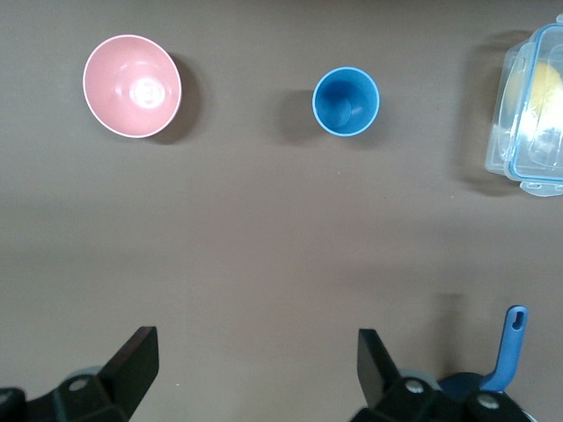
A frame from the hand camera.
Pixel 525,289 appears at a camera distance of fifty-eight centimetres.
Pixel 205,293 sits fifty-eight centimetres from the camera.
Checking pixel 446,254 against pixel 383,382, the farther from the camera turns out to be pixel 446,254.
The range from the camera to pixel 268,238 is fifty-six centimetres.
Relative to the camera, pixel 28,99 sits at a depth of fifty-two centimetres.
Looking through the camera, pixel 469,99 is about fifty-two centimetres away.
